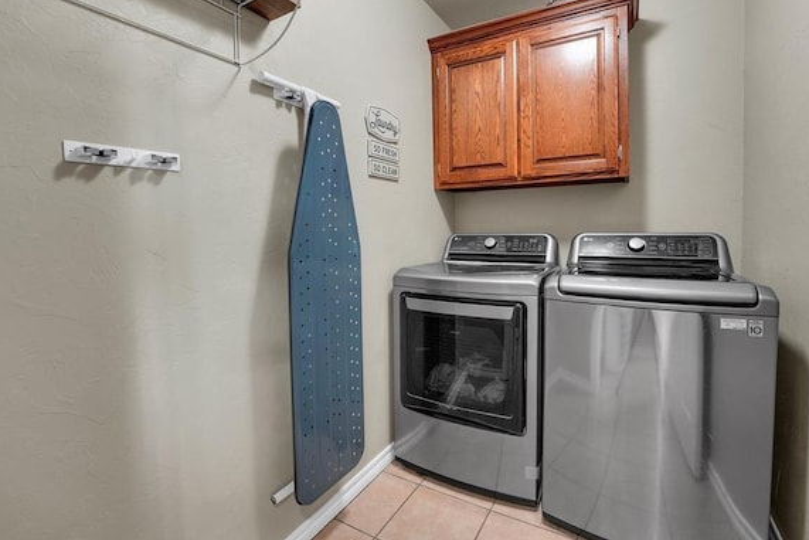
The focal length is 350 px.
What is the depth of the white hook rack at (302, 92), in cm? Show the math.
Edges: (255, 76), (338, 108)
True span ~ 31.4 cm
Apparent span = sqrt((338 - 255)**2 + (108 - 76)**2) = 89 px
Distance from the camera = focal length * true span / apparent span = 350 * 31.4 / 89 = 123.5 cm
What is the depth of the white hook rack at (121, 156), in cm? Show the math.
Edges: (62, 150), (180, 162)
True span ~ 28.4 cm
Apparent span = sqrt((180 - 62)**2 + (162 - 150)**2) = 119 px
Distance from the camera = focal length * true span / apparent span = 350 * 28.4 / 119 = 83.5 cm
